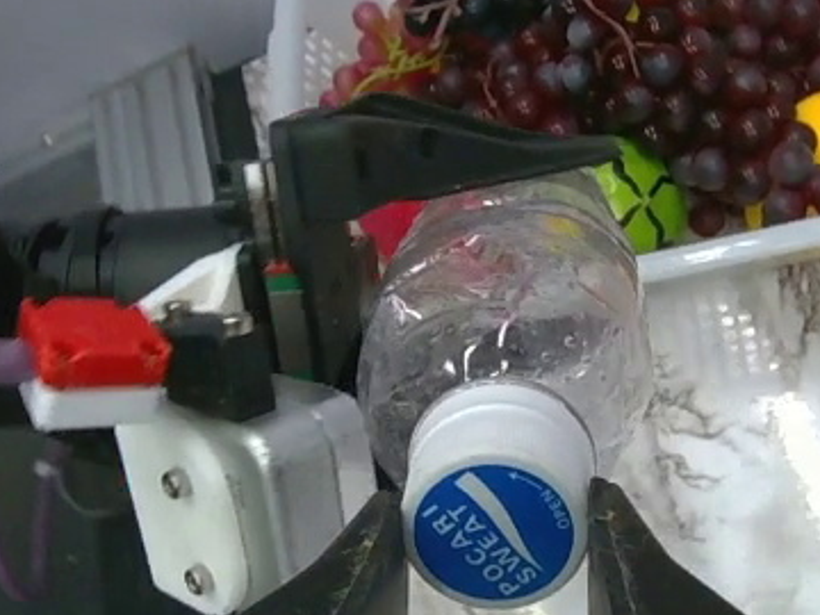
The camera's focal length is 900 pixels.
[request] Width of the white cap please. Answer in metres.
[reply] 0.026
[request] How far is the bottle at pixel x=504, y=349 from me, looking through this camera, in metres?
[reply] 0.160
